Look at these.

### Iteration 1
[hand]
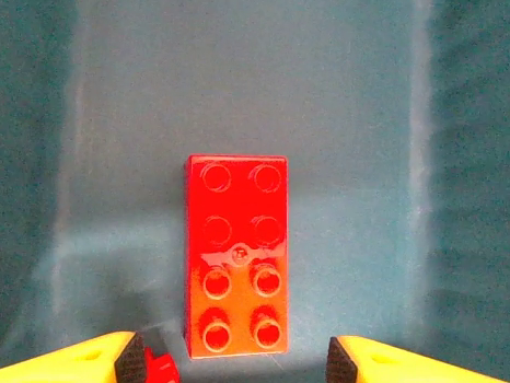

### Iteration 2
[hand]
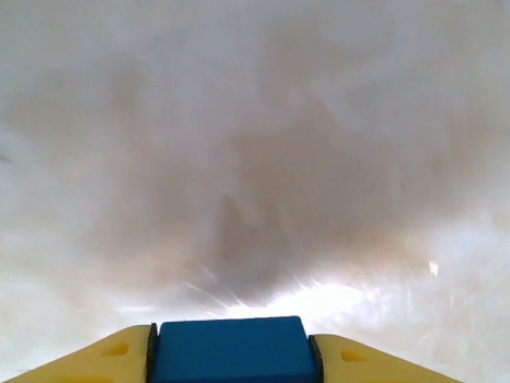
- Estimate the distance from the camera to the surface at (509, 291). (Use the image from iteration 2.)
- The depth of the surface at (509, 291) is 13.6 centimeters.
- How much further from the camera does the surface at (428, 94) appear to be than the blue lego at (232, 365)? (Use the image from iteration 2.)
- The range offset of the surface at (428, 94) beyond the blue lego at (232, 365) is 4.7 centimeters.
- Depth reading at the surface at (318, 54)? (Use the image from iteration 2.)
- The distance between the lens and the surface at (318, 54) is 11.9 centimeters.
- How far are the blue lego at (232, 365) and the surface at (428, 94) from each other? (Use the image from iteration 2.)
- The direct distance between the blue lego at (232, 365) and the surface at (428, 94) works out to 9.1 centimeters.
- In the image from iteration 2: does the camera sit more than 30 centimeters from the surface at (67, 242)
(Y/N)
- N
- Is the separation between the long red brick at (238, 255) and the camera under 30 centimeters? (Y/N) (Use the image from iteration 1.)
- Y
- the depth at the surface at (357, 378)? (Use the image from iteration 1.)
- The depth of the surface at (357, 378) is 7.5 centimeters.
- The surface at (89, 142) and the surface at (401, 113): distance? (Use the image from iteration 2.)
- The surface at (89, 142) and the surface at (401, 113) are 8.9 centimeters apart.
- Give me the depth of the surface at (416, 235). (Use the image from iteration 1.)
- The surface at (416, 235) has a depth from the camera of 17.1 centimeters.
